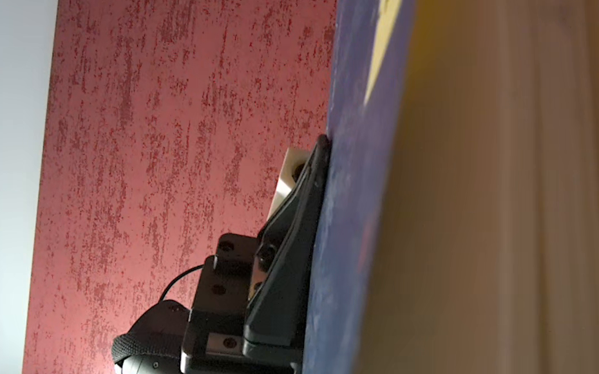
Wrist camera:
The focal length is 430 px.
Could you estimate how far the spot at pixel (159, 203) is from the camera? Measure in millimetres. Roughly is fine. 681
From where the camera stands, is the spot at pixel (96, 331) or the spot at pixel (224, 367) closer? spot at pixel (224, 367)
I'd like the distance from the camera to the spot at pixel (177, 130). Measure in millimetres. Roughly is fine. 675
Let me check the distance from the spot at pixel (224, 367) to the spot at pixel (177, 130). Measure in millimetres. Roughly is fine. 525
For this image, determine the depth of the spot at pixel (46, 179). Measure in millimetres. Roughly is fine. 761
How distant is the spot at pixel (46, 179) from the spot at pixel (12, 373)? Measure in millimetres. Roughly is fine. 332
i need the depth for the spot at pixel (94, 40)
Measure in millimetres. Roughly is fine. 738
